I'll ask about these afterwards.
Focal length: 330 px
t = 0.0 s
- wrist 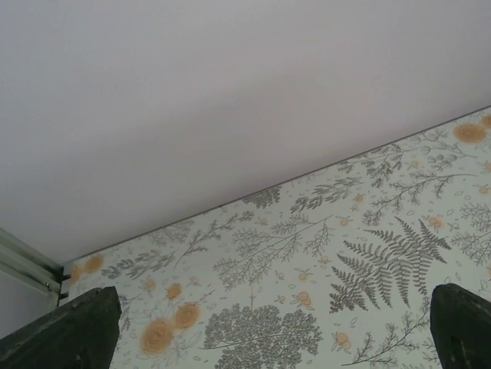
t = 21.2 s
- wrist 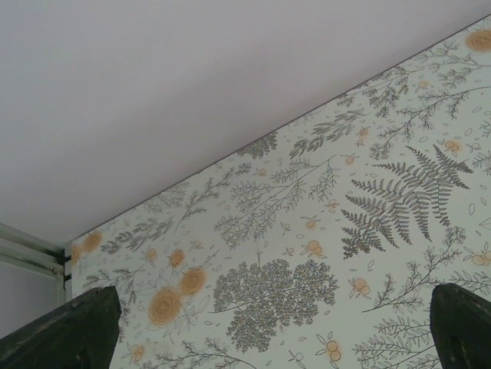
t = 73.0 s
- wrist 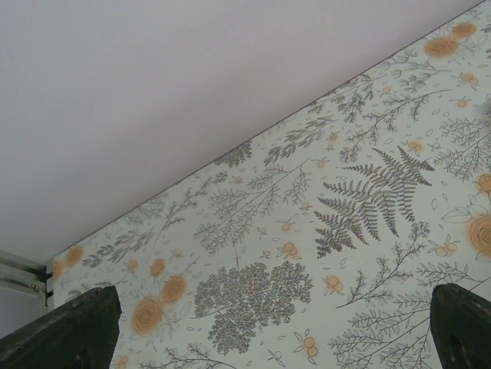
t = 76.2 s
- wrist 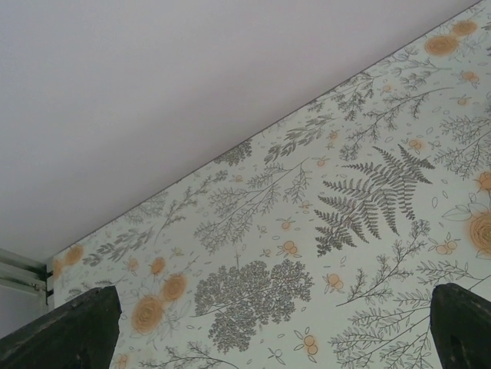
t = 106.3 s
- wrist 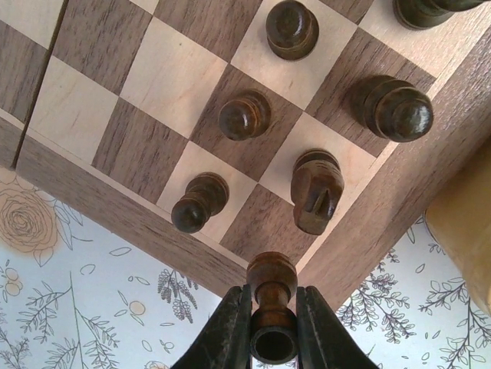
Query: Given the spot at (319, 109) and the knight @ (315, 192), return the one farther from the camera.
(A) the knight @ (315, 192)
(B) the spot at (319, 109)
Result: (B)
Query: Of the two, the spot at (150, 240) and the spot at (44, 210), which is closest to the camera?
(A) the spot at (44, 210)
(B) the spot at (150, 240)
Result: (B)
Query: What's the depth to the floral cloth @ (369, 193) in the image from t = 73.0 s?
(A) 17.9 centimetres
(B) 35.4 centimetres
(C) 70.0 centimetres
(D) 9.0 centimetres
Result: (B)
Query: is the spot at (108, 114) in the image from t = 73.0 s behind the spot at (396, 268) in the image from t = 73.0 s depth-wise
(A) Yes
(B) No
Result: (A)
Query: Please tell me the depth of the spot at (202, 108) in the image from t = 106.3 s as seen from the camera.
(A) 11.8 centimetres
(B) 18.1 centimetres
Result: (A)
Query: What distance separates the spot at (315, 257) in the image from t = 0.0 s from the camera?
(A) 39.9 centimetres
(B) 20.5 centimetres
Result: (A)
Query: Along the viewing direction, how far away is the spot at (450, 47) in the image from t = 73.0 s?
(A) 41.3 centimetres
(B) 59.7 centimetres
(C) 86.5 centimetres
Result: (A)
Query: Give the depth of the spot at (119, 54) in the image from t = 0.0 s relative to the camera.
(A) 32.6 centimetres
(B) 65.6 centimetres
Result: (A)
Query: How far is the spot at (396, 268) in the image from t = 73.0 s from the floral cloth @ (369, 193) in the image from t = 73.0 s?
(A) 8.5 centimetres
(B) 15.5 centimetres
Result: (A)
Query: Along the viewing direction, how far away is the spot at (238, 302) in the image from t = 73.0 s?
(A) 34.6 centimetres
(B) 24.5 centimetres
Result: (A)
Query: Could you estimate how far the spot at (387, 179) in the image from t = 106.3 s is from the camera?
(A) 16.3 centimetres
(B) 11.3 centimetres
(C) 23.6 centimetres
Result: (B)
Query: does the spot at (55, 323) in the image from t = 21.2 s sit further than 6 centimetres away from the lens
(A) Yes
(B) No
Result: (A)
